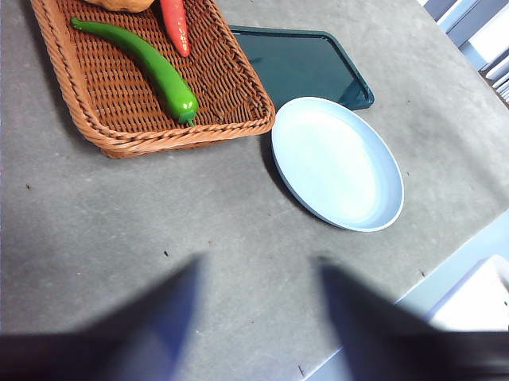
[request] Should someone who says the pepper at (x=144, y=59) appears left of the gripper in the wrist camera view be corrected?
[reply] No.
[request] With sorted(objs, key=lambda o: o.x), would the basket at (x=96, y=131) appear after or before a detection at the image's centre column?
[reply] Before.
